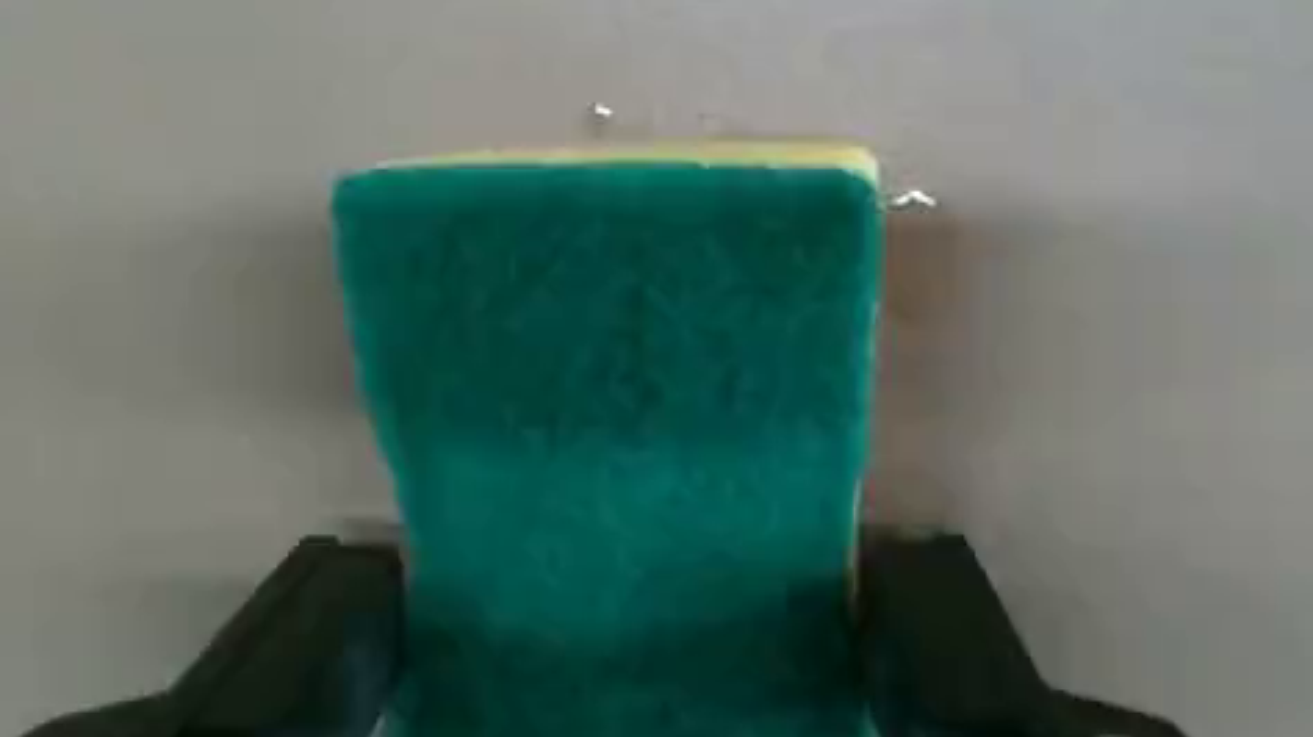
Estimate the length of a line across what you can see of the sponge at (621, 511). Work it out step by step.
Actual size ≈ 5.8 cm
Endpoints: (404, 512), (855, 510)
Apparent size = sqrt((855 - 404)^2 + (512 - 510)^2) = 451 px
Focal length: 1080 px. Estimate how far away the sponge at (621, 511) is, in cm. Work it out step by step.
Depth = focal length * actual size / apparent size = 1080 * 5.8 / 451 = 13.9 cm
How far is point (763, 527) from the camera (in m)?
0.136
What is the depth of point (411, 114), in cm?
16.0
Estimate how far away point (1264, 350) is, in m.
0.155
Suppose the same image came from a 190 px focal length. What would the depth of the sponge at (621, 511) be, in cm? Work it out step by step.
Depth = focal length * actual size / apparent size = 190 * 5.8 / 451 = 2.4 cm
